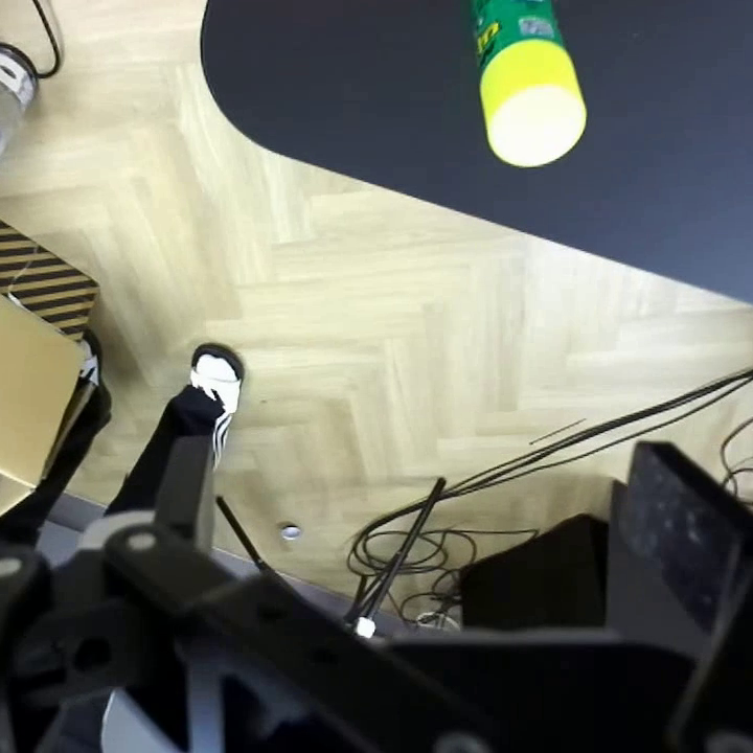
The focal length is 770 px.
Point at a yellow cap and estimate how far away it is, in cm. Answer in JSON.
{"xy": [529, 99], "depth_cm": 23.9}
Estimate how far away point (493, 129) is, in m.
0.248
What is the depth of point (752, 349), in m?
1.518
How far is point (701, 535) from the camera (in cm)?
13.2
